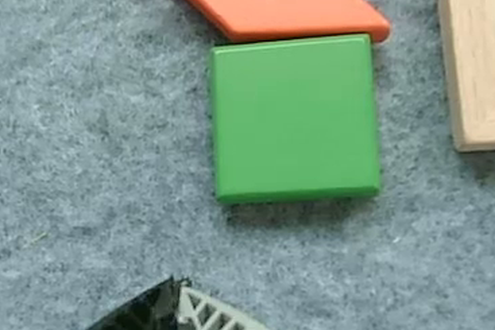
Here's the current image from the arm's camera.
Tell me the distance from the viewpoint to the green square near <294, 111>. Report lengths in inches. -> Approx. 5.1in
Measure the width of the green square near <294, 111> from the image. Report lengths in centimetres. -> Approx. 3.4cm
